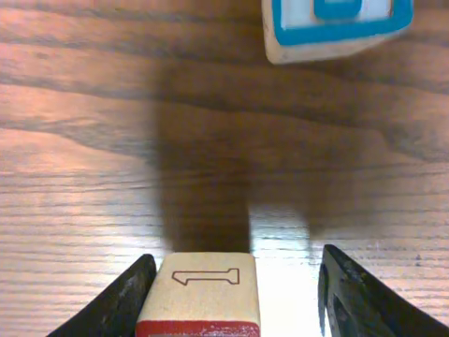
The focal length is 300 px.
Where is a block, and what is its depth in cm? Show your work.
Location: (202, 303)
Opposite edges: (148, 294), (257, 294)
Apparent size = 257 - 148 = 109 px
Actual size ≈ 2.8 cm
Depth = focal length × actual size / apparent size = 300 × 2.8 / 109 = 7.7 cm
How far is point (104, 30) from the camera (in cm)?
9.6
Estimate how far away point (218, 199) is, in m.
0.106
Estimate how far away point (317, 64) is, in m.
0.095
